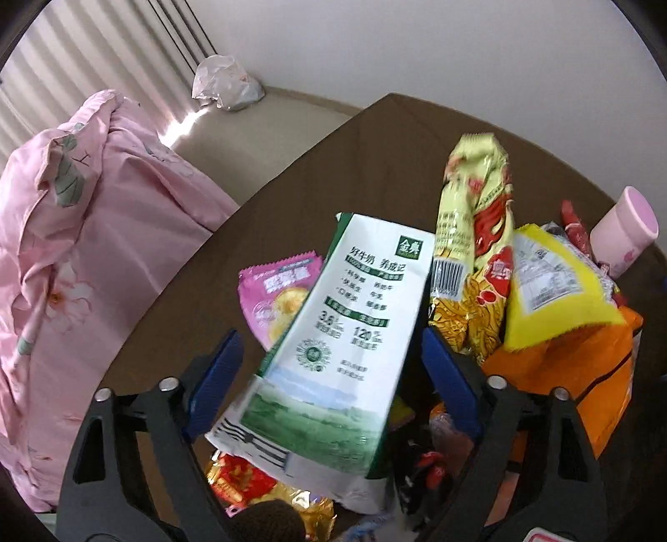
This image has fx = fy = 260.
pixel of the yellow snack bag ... (471,233)
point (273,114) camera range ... 117.0 centimeters.
